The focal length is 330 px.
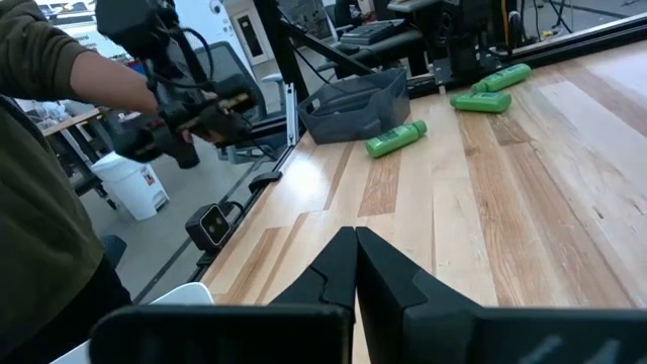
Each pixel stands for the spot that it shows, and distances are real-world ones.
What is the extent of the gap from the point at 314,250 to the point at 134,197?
291.3 cm

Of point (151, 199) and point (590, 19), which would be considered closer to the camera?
point (151, 199)

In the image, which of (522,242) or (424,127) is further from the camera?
(424,127)

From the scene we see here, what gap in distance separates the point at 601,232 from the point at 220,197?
2695 millimetres

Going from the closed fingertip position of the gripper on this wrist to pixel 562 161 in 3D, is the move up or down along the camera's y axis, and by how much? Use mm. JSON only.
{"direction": "up", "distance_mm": 45}

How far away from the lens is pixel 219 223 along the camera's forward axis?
0.447 meters

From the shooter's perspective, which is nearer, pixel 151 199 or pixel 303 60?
pixel 303 60

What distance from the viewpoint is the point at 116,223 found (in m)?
3.019

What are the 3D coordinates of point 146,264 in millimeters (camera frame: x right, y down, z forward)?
(-1191, 533, 2184)

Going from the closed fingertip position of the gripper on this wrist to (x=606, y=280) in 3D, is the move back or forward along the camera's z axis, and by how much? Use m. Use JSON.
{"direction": "forward", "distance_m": 0.124}

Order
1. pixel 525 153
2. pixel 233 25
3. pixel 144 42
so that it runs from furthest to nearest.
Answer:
pixel 233 25
pixel 525 153
pixel 144 42

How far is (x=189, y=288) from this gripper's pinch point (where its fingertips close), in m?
0.192

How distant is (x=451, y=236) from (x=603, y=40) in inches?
22.38

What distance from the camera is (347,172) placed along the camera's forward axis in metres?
0.516

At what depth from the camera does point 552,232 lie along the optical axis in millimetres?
285

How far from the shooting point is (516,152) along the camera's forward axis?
409mm

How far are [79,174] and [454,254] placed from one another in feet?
12.539

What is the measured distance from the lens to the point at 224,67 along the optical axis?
7.049ft

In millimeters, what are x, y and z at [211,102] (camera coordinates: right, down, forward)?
(-130, -96, 381)

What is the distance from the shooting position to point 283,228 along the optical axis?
17.31 inches

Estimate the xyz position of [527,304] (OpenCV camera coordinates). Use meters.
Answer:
(0.148, 0.088, 0.237)

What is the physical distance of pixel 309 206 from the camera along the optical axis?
1.523 feet

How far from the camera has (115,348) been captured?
0.116 feet

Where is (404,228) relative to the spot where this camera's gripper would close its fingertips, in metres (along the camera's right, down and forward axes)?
(0.077, 0.028, 0.246)

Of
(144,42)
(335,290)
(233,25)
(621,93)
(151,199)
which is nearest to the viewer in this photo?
(335,290)

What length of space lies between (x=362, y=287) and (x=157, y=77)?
0.396m

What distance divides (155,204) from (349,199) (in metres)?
2.885
